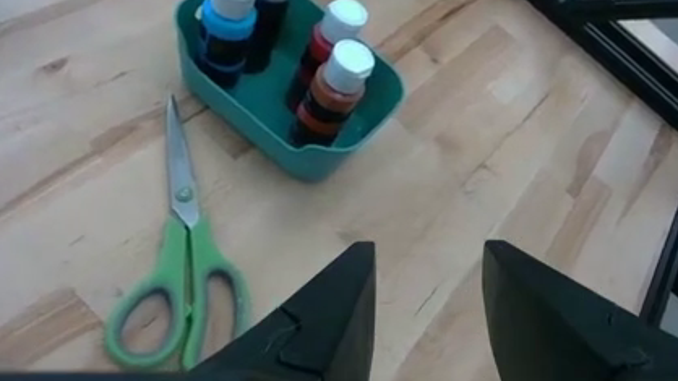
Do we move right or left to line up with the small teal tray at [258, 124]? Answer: left
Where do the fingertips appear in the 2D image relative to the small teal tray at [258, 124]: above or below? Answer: below
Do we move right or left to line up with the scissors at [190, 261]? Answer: left
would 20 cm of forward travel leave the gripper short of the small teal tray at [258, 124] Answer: yes
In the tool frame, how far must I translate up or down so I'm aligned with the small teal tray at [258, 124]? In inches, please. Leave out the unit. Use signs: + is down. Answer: 1.4
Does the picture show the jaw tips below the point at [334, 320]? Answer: no
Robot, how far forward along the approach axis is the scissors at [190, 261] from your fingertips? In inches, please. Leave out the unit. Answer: 7.2
